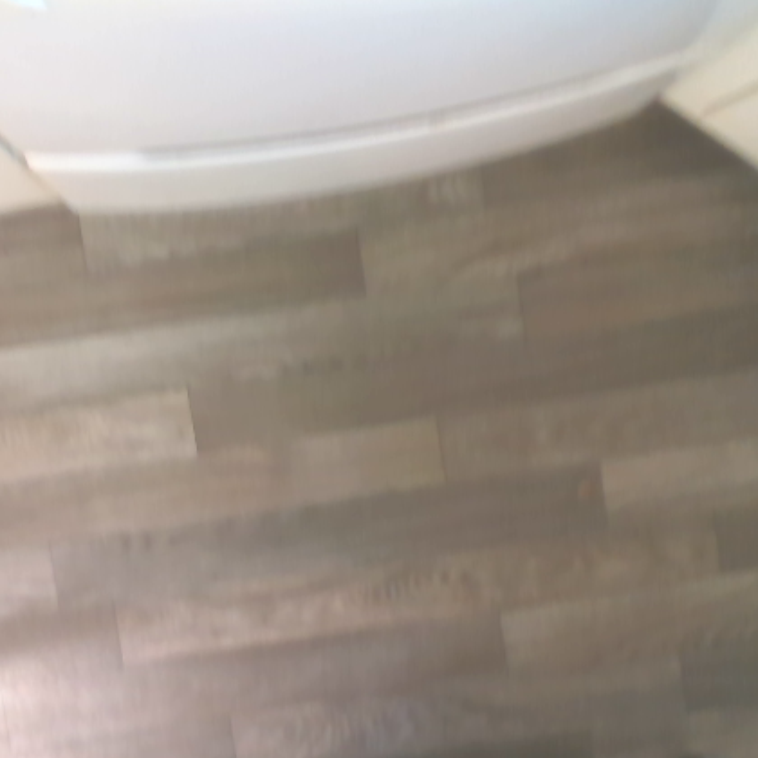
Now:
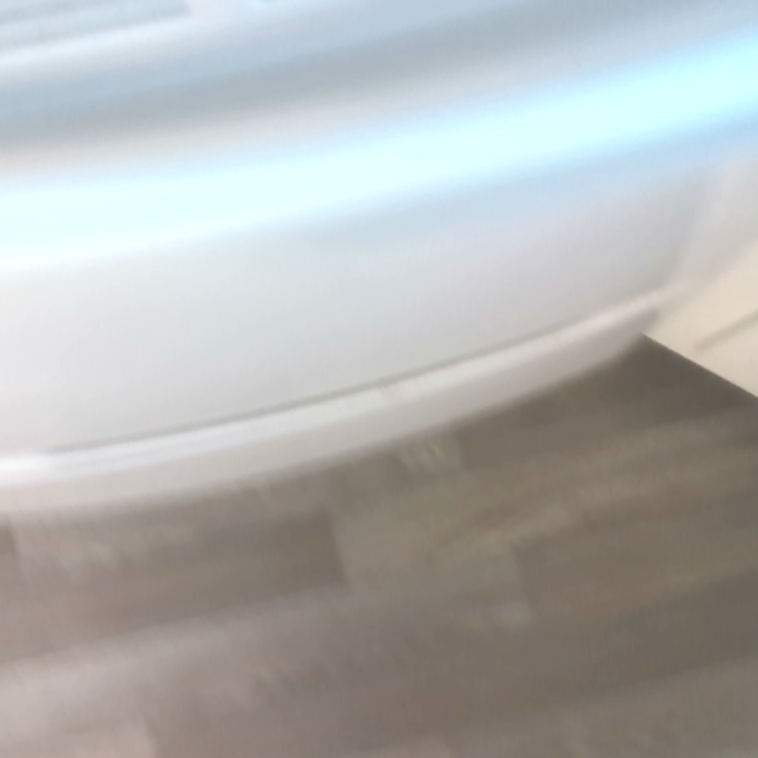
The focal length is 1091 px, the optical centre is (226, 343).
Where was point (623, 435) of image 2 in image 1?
[626, 184]
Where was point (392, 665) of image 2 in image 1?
[398, 362]
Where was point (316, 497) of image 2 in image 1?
[349, 217]
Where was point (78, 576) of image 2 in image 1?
[136, 267]
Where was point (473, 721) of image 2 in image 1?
[460, 412]
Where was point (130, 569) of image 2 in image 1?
[181, 265]
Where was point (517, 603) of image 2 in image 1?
[510, 321]
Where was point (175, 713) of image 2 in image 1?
[212, 386]
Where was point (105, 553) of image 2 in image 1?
[160, 249]
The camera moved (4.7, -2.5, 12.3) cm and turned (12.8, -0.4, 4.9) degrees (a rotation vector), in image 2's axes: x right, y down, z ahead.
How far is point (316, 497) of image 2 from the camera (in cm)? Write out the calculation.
Same point in image 1: (349, 217)
Lens distortion: small
Corrected for the turn = (349, 217) rotated by (-12.8, 0.4, -4.9) degrees = (356, 451)
Parallax in y = 451 − 497 = -46 px
Pixels from centre = 451 − 343 = 108 px
Depth = (focal length × move down − pixels from centre × move ahead) / parallax = (1091 × (-2.5) − 108 × 12.3) / (-46) = (-2727.5 − 1328.4) / (-46) = -4055.9 / (-46) = 88.2 cm
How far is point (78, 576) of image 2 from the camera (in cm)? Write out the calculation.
Same point in image 1: (136, 267)
Lens distortion: small
Corrected for the turn = (136, 267) rotated by (-12.8, 0.4, -4.9) degrees = (147, 520)
Parallax in x = 147 − 78 = 69 px
Pixels from centre = 147 − 226 = -79 px
Depth = (focal length × move right − pixels from centre × move ahead) / parallax = (1091 × 4.7 − (-79) × 12.3) / 69 = (5127.7 − (-971.7)) / 69 = 6099.4 / 69 = 88.4 cm
